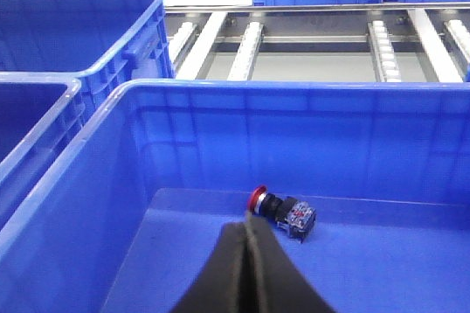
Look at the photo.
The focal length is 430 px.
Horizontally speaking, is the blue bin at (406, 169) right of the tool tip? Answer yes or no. yes
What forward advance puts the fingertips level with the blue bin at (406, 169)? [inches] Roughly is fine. The blue bin at (406, 169): 14 inches.
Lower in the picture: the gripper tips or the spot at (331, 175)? In the picture, the gripper tips appear lower than the spot at (331, 175).
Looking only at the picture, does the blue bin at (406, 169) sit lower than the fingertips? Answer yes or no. No.
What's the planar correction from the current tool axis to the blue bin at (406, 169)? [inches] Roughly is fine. The gripper should go 7 inches to the right and 6 inches down.
